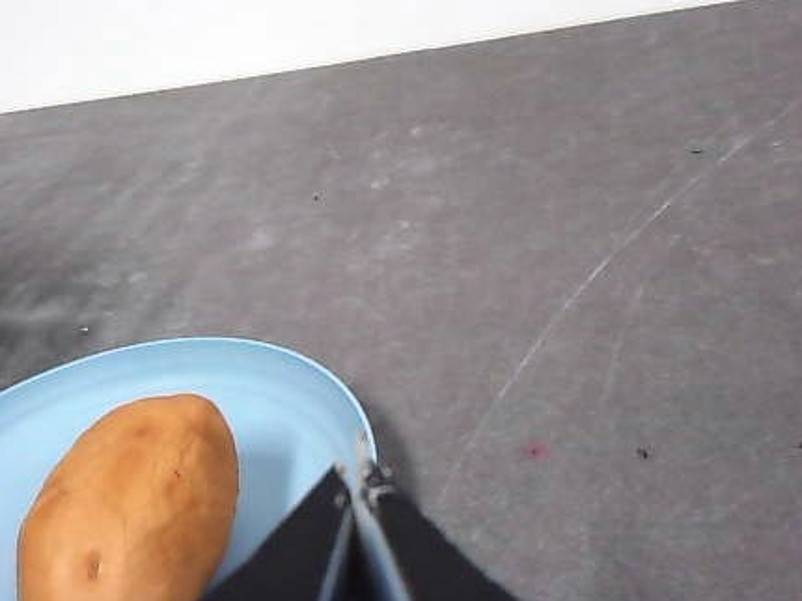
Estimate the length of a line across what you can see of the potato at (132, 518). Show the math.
Physical span: about 6.2 cm
Edges: (25, 518), (232, 518)
Span in the image = 232 - 25 = 207 px
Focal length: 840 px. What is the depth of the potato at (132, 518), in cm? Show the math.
Depth = focal length * physical span / span in the image = 840 * 6.2 / 207 = 25.2 cm
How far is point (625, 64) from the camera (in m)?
0.62
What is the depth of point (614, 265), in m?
0.40
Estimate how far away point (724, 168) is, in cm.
45.6
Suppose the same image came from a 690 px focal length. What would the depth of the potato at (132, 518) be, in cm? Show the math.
Depth = focal length * physical span / span in the image = 690 * 6.2 / 207 = 20.7 cm
